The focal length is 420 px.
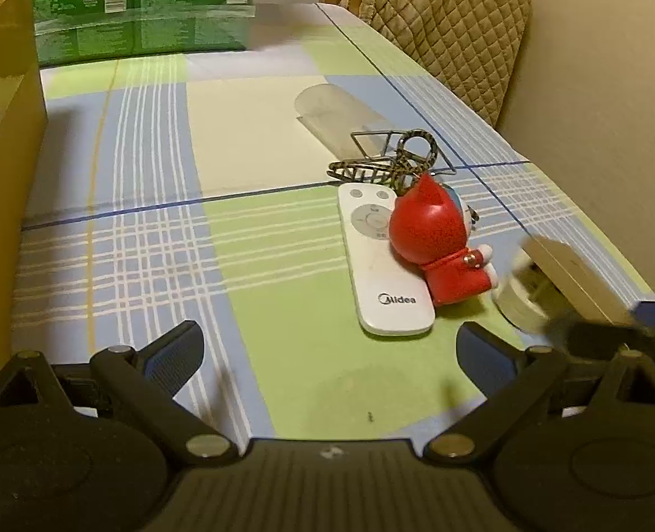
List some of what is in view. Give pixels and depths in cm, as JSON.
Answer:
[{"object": "white Midea remote", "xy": [386, 273], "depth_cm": 22.7}, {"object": "red figurine", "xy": [430, 238], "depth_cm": 20.6}, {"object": "checked tablecloth", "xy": [172, 233], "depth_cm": 24.0}, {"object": "quilted cover", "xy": [447, 9], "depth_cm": 62.8}]

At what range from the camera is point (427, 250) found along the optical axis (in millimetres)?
210

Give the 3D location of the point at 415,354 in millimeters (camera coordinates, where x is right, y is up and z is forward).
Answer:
(46, -47, 213)

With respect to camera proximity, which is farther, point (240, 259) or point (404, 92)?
point (404, 92)

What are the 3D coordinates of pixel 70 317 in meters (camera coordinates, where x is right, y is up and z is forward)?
(-0.134, -0.030, 0.189)

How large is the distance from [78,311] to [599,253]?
1.223 feet

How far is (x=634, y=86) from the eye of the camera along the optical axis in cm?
58.9

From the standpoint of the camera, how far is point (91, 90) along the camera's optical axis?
331mm

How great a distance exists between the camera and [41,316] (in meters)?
0.18

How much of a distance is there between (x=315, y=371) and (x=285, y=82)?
304 mm

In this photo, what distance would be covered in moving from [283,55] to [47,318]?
1.262ft

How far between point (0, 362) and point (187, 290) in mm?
109

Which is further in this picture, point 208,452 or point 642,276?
point 642,276

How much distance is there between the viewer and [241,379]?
189mm

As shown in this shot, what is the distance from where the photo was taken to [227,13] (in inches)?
15.05

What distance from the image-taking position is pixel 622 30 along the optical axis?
565 mm

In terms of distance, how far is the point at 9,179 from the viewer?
19.6cm

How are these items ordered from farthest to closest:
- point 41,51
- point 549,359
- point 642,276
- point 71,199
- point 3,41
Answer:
point 642,276, point 41,51, point 71,199, point 3,41, point 549,359
